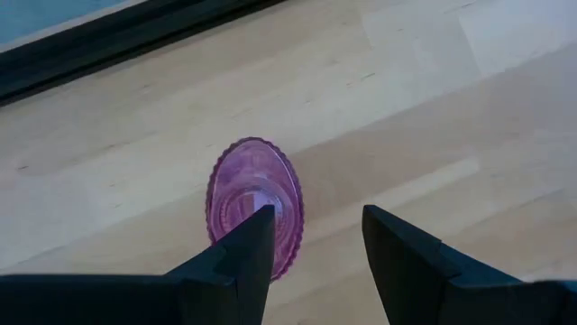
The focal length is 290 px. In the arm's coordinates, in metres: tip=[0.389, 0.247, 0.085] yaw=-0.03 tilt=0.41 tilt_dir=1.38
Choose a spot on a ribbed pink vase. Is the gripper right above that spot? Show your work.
Ribbed pink vase: at (253, 181)
Where the gripper would land: (297, 200)
Gap right in the picture: about -0.024 m
Gap up in the picture: about 0.013 m
Picture right, in the arm's axes = (cos(yaw), sin(yaw)) = (cos(-0.03), sin(-0.03)) = (1.000, -0.030)
Picture up, in the arm's axes = (-sin(yaw), cos(yaw)) = (0.030, 1.000)
Move = gap right * picture right + gap up * picture up = -0.024 * (1.000, -0.030) + 0.013 * (0.030, 1.000) = (-0.024, 0.014) m
New position = tip + move = (0.389, 0.247) + (-0.024, 0.014) = (0.365, 0.261) m
Distance to move = sqrt((-0.024)^2 + 0.014^2) = 0.028 m
Lined up (within 0.02 m)? 0.028 >= 0.02, so no
